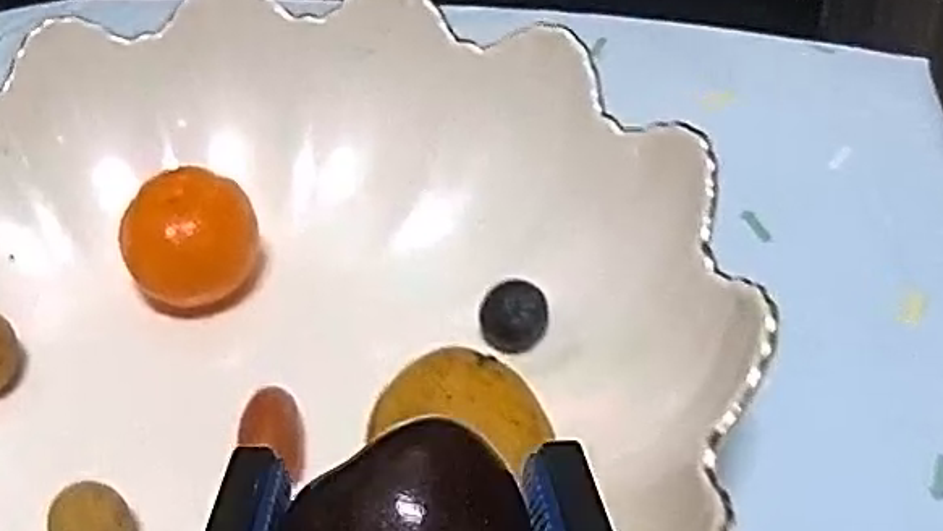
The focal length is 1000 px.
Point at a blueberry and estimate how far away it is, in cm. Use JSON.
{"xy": [510, 313], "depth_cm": 28.8}
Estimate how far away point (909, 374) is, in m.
0.274
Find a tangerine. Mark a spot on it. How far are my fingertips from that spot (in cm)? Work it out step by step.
Where the fingertips would meet: at (411, 487), depth ≈ 12.9 cm
Tangerine: at (186, 232), depth ≈ 29.7 cm
Forward = object depth - fingertip depth = 29.7 - 12.9 = 16.8 cm
Right of the fingertips ≈ -6.7 cm
Down from the fingertips ≈ -3.1 cm
Total distance = √(forward² + right² + down²) = √(16.8² + (-6.7)² + (-3.1)²) = 18.4 cm
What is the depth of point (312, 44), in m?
0.338
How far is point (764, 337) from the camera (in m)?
0.212
